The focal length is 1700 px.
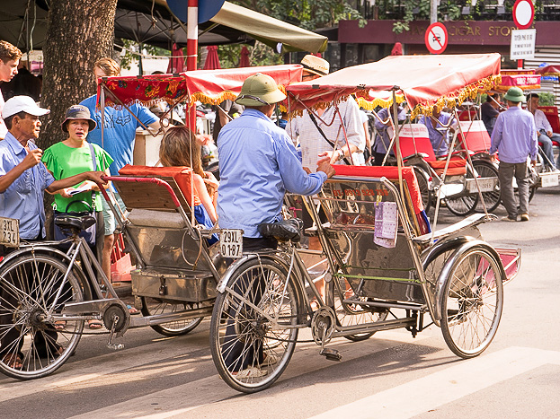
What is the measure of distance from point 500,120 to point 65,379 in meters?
16.4

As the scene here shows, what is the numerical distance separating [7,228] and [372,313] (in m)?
2.93

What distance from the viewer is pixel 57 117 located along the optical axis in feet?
54.7

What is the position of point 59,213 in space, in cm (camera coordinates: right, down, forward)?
(-161, 3, 1245)

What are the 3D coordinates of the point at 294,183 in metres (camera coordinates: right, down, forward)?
(0.09, -0.16, 10.61)

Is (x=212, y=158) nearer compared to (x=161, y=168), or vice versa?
(x=161, y=168)

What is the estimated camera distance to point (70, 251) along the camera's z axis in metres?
11.2

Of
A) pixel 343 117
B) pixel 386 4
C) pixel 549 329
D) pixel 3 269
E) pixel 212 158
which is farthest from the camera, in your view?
pixel 386 4

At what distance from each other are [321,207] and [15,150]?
2532 millimetres

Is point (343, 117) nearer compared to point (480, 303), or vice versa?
point (480, 303)

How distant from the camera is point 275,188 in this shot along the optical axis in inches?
422

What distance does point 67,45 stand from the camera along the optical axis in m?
16.6

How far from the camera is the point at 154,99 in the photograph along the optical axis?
13183 mm

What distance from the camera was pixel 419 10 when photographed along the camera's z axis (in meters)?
57.8

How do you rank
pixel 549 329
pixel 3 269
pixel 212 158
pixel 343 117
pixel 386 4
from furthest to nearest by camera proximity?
pixel 386 4, pixel 212 158, pixel 343 117, pixel 549 329, pixel 3 269

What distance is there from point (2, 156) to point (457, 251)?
10.3 ft

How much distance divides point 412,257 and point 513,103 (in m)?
15.5

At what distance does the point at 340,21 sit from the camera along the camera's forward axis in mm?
60355

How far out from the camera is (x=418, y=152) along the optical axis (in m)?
26.1

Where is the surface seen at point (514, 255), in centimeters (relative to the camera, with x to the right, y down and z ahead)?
(179, 35, 1302)

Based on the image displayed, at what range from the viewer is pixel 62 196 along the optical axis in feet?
40.3

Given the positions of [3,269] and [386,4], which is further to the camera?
[386,4]

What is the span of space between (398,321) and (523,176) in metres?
15.3
